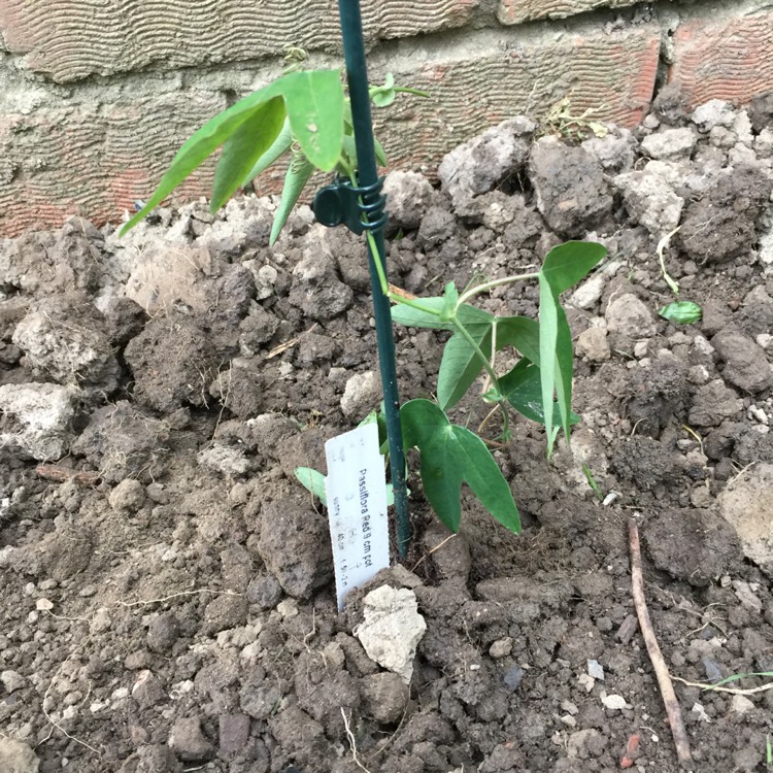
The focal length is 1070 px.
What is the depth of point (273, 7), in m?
0.723
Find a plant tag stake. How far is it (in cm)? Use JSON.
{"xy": [356, 508], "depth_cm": 53.6}
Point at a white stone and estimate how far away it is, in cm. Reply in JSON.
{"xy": [392, 629], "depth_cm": 53.6}
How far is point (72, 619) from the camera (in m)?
0.577
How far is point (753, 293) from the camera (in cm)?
69.8
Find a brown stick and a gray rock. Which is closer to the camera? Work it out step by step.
Brown stick: pixel (654, 648), depth: about 54.6 cm
Gray rock: pixel (69, 344), depth: about 65.7 cm
Depths: 54.6 < 65.7
Closer: brown stick
